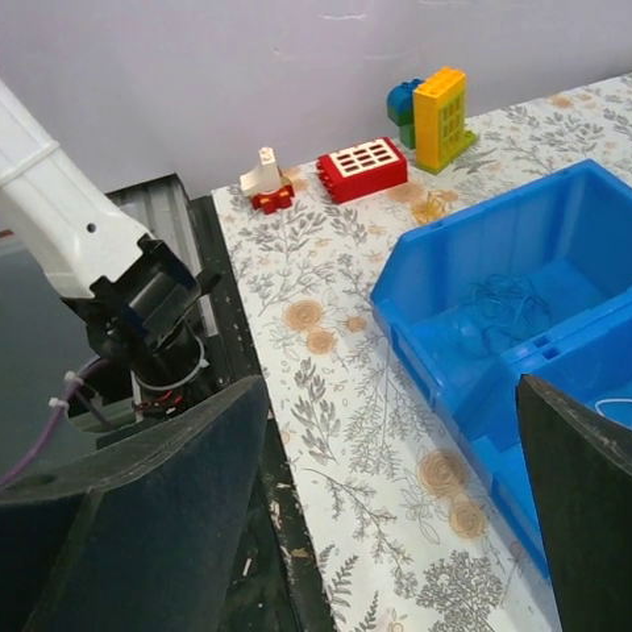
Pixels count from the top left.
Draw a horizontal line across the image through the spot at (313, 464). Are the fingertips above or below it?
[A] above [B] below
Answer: A
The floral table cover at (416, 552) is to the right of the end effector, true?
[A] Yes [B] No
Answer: A
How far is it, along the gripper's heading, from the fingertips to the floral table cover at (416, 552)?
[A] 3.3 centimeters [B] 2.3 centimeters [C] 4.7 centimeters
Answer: A
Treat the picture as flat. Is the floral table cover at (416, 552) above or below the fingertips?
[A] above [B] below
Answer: B
